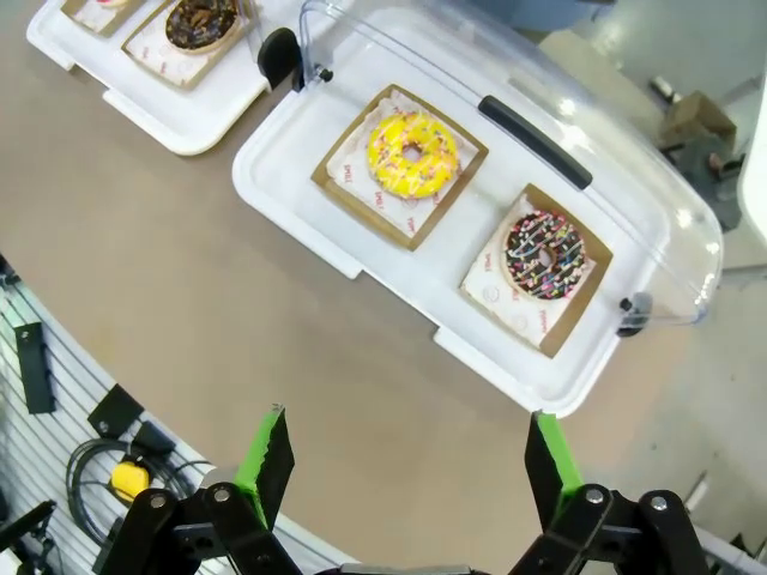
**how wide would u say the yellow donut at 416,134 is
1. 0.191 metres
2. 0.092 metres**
2

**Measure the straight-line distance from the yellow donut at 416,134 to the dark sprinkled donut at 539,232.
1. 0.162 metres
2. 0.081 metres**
1

